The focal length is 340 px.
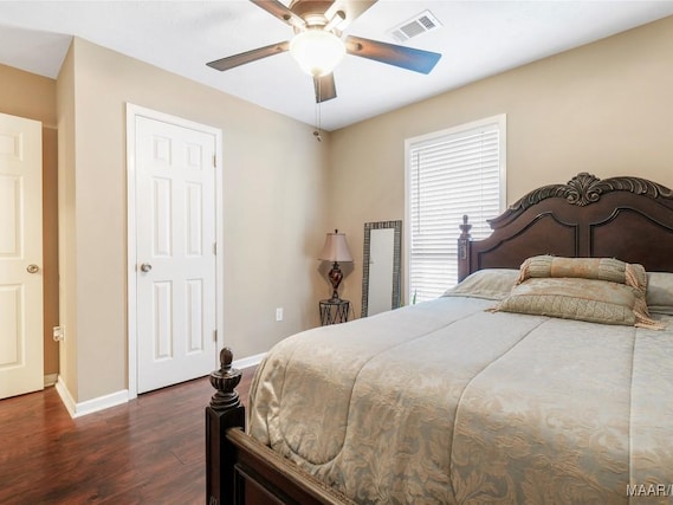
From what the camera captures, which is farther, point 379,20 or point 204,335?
point 204,335

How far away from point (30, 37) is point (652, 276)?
4.14m

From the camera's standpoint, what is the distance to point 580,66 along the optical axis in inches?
99.3

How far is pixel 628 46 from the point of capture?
235 centimetres

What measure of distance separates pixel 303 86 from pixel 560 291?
252cm

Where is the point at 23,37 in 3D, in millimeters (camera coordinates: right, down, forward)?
(-2109, -1446, 2237)

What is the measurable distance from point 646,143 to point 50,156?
4.40 meters

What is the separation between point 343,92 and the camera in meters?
3.17

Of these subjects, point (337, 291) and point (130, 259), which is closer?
point (130, 259)

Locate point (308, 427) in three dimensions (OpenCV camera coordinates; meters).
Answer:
(-0.09, 0.54, 1.07)

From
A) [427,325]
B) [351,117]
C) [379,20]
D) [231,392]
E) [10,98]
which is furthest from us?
[351,117]

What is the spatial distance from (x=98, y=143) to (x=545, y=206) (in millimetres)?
3236

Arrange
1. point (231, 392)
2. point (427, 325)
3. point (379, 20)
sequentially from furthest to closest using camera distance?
point (379, 20) > point (427, 325) > point (231, 392)

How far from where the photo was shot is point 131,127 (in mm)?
2520

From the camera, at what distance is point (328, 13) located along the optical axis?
1602 millimetres

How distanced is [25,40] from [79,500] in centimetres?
284

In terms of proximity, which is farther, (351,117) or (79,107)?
(351,117)

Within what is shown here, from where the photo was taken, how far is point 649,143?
2.28 metres

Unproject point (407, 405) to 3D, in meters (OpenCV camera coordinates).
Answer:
(0.18, 0.39, 0.88)

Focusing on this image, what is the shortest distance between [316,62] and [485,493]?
172 cm

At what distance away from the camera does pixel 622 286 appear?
5.97ft

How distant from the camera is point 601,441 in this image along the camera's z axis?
2.12 feet

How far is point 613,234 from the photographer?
2308 mm
